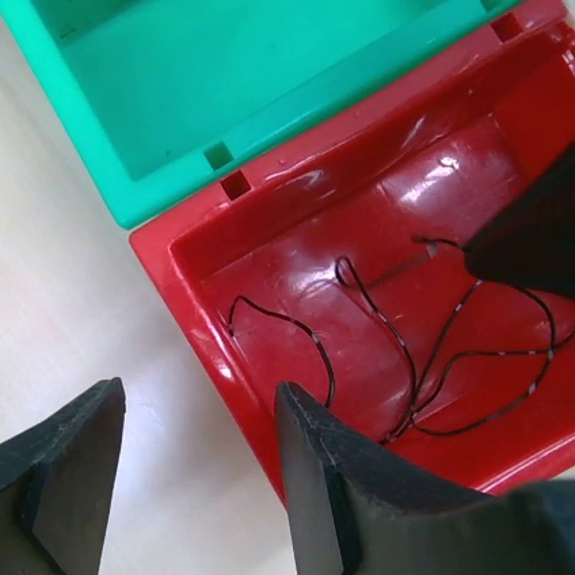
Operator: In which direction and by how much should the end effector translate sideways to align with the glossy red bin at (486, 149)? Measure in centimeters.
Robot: 12 to the right
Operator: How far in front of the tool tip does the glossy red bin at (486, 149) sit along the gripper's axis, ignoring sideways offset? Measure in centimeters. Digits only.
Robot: 12
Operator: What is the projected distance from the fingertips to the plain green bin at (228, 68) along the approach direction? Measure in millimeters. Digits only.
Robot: 150
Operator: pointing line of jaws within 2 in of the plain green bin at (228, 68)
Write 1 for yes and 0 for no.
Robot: 1
